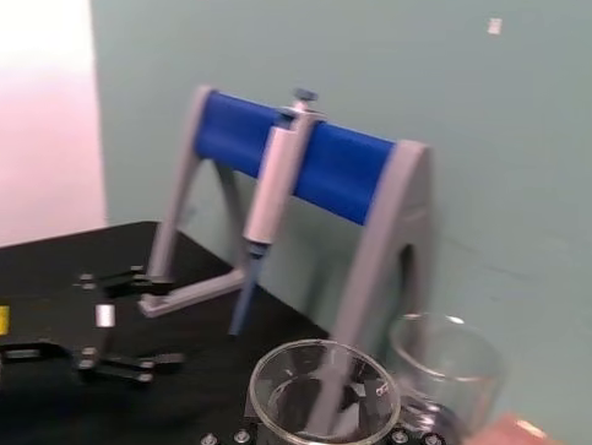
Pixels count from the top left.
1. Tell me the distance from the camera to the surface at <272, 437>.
Approximately 13.6 centimetres.
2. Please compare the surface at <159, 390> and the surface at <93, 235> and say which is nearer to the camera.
The surface at <159, 390>.
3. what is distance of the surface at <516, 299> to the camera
Approximately 41.1 centimetres.
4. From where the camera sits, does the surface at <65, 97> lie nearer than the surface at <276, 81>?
No.
